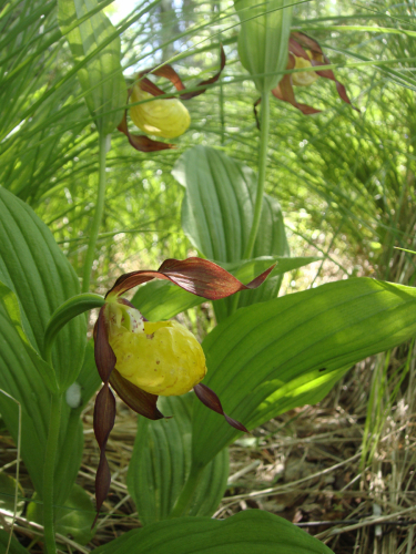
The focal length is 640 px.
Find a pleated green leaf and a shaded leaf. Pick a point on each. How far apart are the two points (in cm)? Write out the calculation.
Pleated green leaf: at (183, 300), depth ≈ 25.0 cm
Shaded leaf: at (227, 215), depth ≈ 32.4 cm
Offset in the image plane ≈ 4.5 cm
Depth offset = 32.4 − 25.0 = 7.4 cm
Distance = √(offset in the image plane² + depth offset²) = √(4.5² + 7.4²) = 8.7 cm
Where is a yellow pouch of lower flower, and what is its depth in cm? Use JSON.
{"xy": [160, 358], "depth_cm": 20.7}
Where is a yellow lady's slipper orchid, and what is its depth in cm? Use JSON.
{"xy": [152, 351], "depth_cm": 20.9}
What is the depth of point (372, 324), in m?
0.231
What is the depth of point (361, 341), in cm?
23.2
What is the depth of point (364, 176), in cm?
44.9
